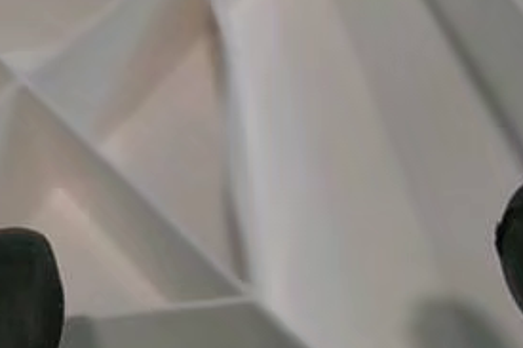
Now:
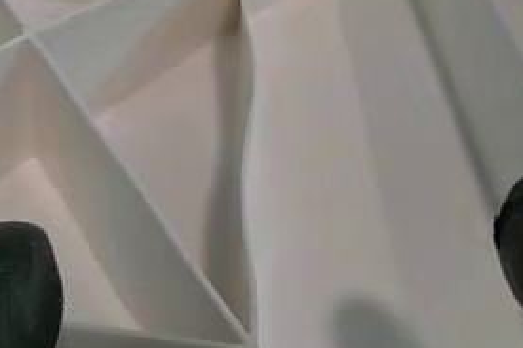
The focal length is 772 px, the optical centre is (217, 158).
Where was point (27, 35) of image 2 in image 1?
[21, 82]
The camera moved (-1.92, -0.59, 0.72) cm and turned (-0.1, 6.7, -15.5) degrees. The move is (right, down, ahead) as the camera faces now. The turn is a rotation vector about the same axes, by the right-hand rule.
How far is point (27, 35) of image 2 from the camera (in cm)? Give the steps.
Match in image 1: (21, 82)
Lens distortion: small
Corrected for the turn = (21, 82) rotated by (0.1, -6.7, 15.5) degrees = (-48, 14)
Disparity in x = -48 - 27 = -75 px
Pixels from centre = -48 - 217 = -265 px
Depth = (focal length · move right - pixels from centre · move ahead) / disparity = (772 · (-1.92) - (-265) · 0.72) / (-75) = (-1482.24 - (-190.8)) / (-75) = -1291.44 / (-75) = 17.2 cm
